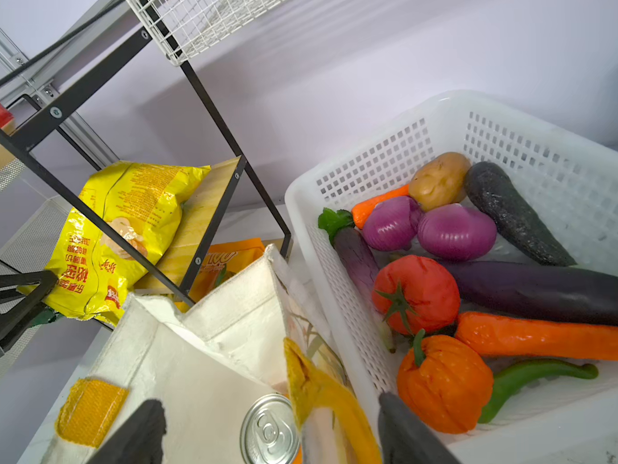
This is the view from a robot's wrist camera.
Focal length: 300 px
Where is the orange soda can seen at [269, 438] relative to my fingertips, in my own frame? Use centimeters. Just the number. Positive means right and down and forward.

0.5, 14.4, 8.0

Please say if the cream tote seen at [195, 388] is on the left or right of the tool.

left

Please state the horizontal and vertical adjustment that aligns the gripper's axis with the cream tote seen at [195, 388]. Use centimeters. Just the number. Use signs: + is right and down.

-5.7, 13.0

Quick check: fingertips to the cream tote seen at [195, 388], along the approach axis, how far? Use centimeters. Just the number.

11.1

